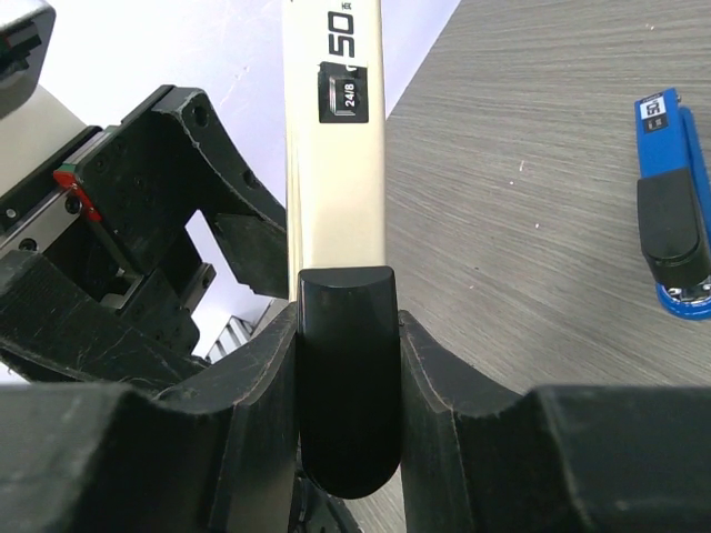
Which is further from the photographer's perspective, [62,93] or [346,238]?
[62,93]

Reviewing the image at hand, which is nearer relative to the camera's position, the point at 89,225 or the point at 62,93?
the point at 89,225

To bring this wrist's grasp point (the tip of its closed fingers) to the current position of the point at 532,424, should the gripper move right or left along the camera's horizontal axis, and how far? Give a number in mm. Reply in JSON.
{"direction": "right", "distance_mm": 19}

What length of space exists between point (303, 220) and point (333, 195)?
1.0 centimetres

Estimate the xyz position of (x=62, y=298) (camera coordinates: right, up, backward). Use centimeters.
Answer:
(-8.2, -0.9, -11.9)

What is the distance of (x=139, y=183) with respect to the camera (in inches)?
6.32

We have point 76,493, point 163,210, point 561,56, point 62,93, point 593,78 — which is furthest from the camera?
point 62,93

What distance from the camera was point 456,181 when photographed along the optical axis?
0.439 meters

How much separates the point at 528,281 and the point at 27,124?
316 mm

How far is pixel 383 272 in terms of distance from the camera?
116 mm

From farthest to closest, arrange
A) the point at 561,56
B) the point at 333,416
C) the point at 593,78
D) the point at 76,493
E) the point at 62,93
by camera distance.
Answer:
the point at 62,93, the point at 561,56, the point at 593,78, the point at 333,416, the point at 76,493

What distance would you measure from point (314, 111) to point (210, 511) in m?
0.094

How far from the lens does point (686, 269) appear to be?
0.218m

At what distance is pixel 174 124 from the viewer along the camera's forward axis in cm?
16.0

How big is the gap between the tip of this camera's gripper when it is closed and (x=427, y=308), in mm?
259

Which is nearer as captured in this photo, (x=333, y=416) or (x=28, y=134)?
(x=333, y=416)

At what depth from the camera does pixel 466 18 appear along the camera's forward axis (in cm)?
54.4

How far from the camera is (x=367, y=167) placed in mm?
116

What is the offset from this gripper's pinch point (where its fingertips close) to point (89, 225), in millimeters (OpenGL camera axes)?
(-92, 32, -4)

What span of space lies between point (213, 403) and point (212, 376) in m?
0.017

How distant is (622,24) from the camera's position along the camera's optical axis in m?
0.372

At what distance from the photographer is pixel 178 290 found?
0.673 feet

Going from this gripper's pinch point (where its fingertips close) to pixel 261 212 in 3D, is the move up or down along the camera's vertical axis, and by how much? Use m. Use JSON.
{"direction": "up", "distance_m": 0.040}

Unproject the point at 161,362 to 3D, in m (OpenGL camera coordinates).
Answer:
(-0.064, -0.031, -0.141)

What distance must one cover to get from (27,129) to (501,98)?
0.416 metres

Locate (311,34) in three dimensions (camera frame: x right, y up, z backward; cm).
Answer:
(-1.2, 6.1, -11.4)

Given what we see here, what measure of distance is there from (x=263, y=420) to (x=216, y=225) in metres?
0.132
